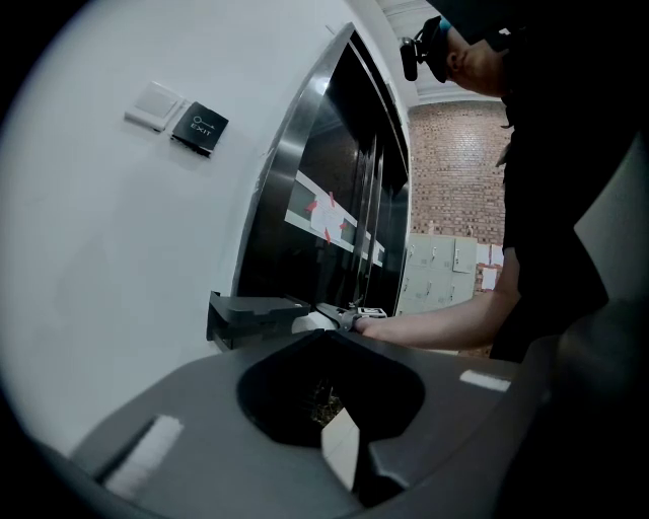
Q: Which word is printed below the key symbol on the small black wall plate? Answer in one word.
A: Exit
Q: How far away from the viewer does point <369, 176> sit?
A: About 1.19 m.
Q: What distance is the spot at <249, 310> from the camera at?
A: About 0.19 m.
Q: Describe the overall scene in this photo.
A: A wide-angle view, turned on its side, shows a person in dark clothing with gear on their head, reaching an arm across the frame. A white wall and dark glass doors with paper taped on them are on the left, and pale lockers stand against a brick wall in the background. Dark grey parts of the device fill the bottom of the frame.
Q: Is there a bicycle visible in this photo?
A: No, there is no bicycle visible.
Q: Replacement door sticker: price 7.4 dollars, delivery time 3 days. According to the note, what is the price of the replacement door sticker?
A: The replacement door sticker costs 7.4 dollars.
